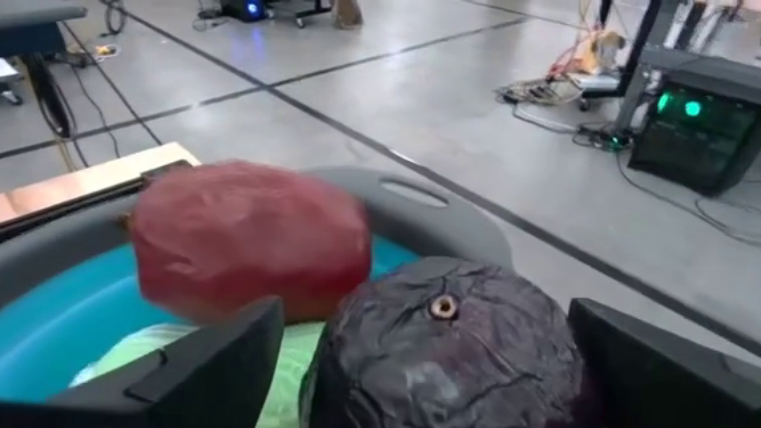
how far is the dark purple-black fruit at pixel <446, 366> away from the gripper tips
1.3 in

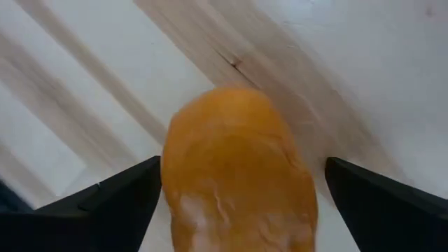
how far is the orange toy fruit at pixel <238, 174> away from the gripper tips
1.3 in

